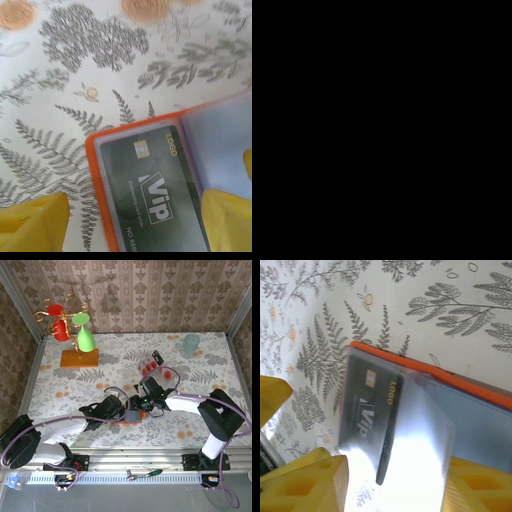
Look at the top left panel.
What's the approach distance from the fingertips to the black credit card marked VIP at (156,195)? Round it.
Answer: Around 3 cm
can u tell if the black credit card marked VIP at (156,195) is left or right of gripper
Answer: Right
